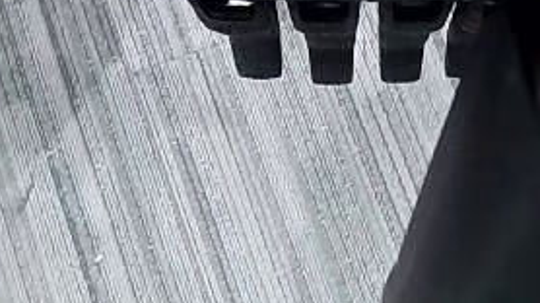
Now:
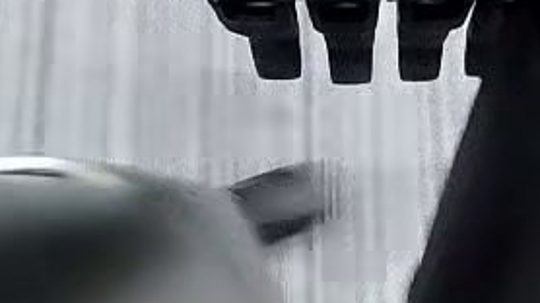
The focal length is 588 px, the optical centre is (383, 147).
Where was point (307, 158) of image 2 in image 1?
hidden
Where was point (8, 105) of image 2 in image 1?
out of view
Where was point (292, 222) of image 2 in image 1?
out of view
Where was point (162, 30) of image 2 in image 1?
[293, 178]
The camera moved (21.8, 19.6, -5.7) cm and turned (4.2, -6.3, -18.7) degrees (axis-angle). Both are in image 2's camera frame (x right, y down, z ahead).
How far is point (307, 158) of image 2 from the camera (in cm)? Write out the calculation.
Same point in image 1: hidden, so can't triangulate
Depth ≈ 64.9 cm
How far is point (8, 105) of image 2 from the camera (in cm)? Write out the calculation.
Same point in image 1: out of view, so can't triangulate
Depth ≈ 67.5 cm
